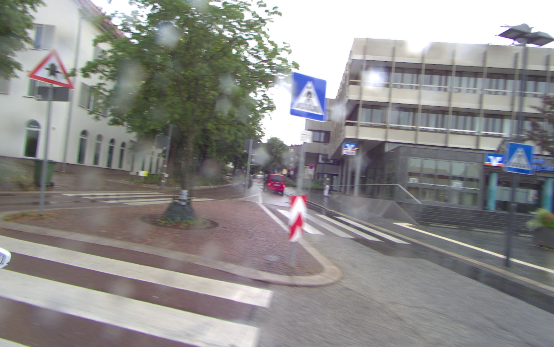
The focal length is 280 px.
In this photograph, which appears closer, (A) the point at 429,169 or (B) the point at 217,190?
(A) the point at 429,169

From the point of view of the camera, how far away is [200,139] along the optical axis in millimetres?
8228

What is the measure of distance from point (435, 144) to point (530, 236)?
12.5 m

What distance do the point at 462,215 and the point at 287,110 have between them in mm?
14173

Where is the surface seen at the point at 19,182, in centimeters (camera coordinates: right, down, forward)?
(-911, 3, 1003)

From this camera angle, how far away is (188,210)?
734 cm

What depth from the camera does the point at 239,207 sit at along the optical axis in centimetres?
1315

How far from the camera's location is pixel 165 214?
7304 mm

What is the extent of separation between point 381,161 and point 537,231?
49.9ft

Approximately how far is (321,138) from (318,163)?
7.02 m

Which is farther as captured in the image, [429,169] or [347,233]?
[429,169]

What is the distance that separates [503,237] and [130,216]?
51.3 ft

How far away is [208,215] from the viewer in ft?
30.6

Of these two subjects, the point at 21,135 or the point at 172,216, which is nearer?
the point at 172,216

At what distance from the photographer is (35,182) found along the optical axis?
34.7ft

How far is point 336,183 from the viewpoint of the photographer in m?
46.0

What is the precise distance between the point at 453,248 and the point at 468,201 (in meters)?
13.7

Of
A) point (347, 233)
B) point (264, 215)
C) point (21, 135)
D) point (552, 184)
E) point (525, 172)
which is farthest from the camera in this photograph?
point (552, 184)

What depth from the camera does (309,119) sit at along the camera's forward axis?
4976 millimetres

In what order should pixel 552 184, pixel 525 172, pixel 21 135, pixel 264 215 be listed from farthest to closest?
pixel 552 184 → pixel 21 135 → pixel 264 215 → pixel 525 172

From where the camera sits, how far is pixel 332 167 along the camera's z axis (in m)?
46.0

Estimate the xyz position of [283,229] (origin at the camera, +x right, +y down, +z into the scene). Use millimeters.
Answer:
(160, 1416, 8663)

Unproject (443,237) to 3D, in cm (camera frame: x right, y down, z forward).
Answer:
(647, 210, 1112)
